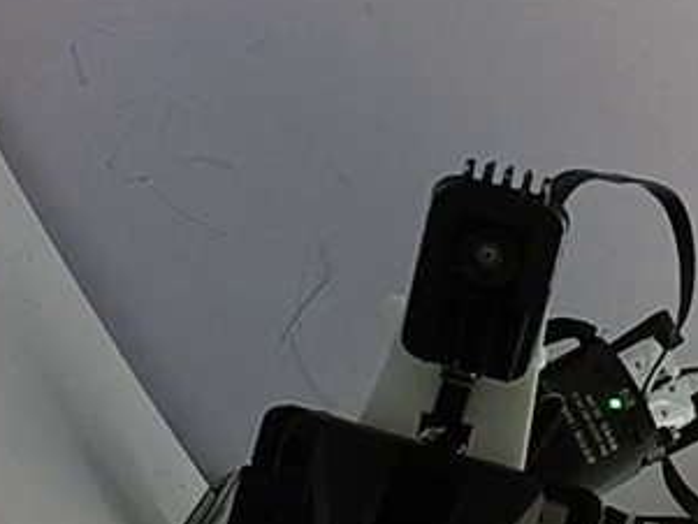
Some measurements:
Query: Do you think the spot at pixel (165, 522) or the spot at pixel (548, 508) is closer to the camera?
Result: The spot at pixel (548, 508).
Query: Determine whether the spot at pixel (585, 474) is positioned farther from the camera than the spot at pixel (119, 212). Answer yes or no.
Result: No.
Query: Tell me how much more distant the spot at pixel (202, 15) is than the spot at pixel (518, 235).
Result: 54.9 cm.
Query: Based on this photo, what's the distance between the spot at pixel (518, 235) and the spot at pixel (548, 508)?
Result: 7.9 cm.
Query: How far into the scene is the spot at pixel (286, 75), counting from the camera?
Result: 74.6 cm.
